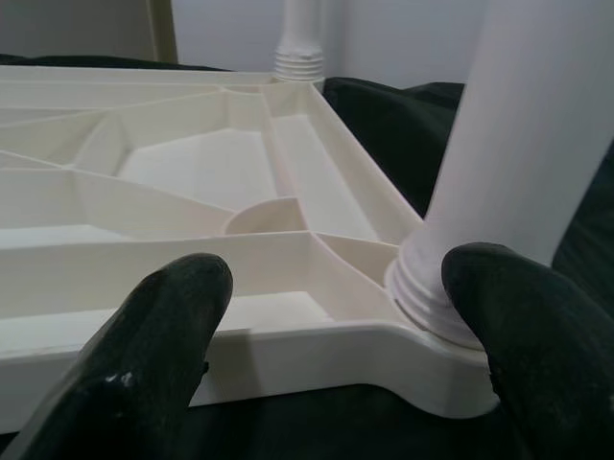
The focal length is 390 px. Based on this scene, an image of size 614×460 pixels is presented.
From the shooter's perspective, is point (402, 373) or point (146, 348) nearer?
point (146, 348)

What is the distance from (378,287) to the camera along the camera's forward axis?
0.136 metres

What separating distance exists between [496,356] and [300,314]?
90 mm

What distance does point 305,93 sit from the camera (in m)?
0.394

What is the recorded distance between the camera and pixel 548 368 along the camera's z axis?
0.063 meters

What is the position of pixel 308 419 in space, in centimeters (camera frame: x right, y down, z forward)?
(0.0, 6.2, 12.4)

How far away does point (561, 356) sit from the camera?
0.062 meters

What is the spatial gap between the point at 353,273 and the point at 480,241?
55mm

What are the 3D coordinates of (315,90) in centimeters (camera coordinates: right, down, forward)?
(0.8, -13.6, 38.6)

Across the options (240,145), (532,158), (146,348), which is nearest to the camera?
(146,348)

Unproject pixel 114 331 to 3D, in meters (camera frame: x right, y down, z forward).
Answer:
(-0.031, 0.017, 0.063)

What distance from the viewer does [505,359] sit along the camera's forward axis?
0.075 metres

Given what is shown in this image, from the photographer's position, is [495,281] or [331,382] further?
[331,382]

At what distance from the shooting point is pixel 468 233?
0.108m

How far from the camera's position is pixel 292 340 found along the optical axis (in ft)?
0.392

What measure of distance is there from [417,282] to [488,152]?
4.5 cm

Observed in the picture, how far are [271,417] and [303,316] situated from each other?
1.67 inches

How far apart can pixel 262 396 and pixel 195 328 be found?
66 millimetres

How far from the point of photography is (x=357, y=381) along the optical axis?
134 millimetres

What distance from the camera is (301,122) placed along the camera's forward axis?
1.237ft

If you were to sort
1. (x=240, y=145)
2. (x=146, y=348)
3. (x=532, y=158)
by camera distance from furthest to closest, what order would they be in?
(x=240, y=145)
(x=532, y=158)
(x=146, y=348)

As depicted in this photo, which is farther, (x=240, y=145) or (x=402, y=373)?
(x=240, y=145)
